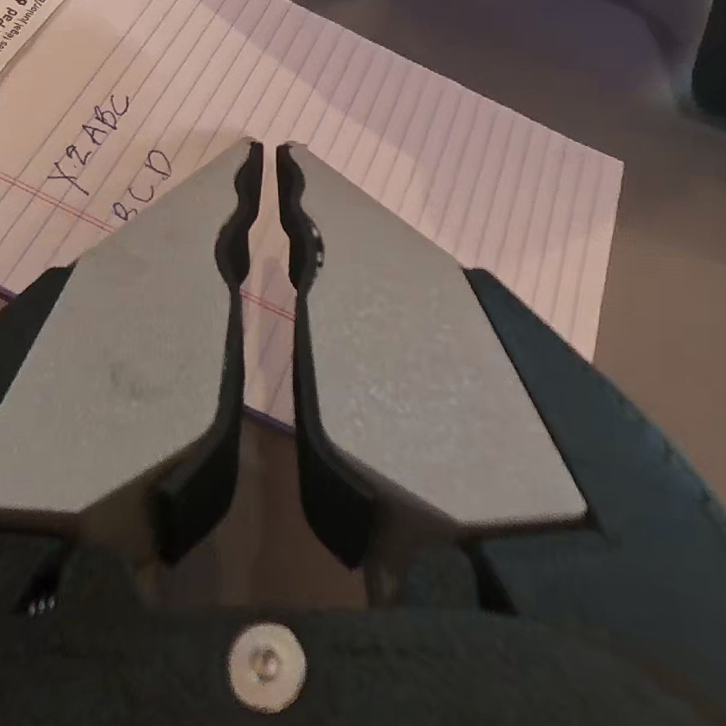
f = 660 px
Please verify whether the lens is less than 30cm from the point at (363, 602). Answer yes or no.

Yes

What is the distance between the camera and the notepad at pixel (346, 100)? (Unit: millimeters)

197

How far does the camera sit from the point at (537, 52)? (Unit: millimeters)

231

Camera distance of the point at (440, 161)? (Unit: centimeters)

20.3

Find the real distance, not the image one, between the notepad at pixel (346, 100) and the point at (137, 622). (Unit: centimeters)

17.5

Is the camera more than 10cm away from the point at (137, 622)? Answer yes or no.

No

